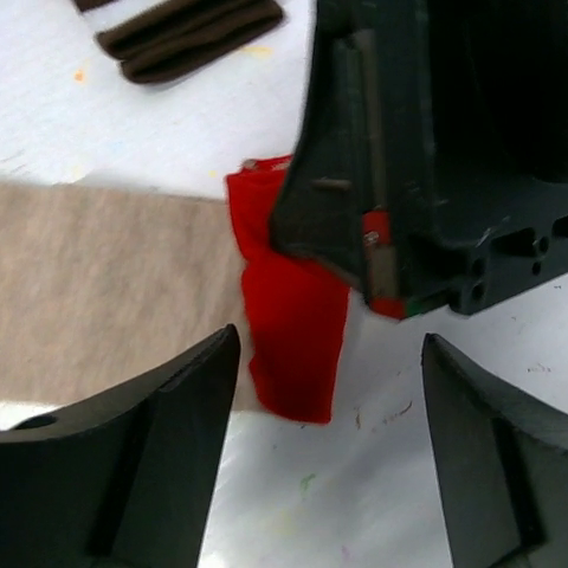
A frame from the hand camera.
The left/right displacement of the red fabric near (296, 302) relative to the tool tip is 13 mm left.
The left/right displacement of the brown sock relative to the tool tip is 68 mm left.
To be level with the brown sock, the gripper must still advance 105 mm.
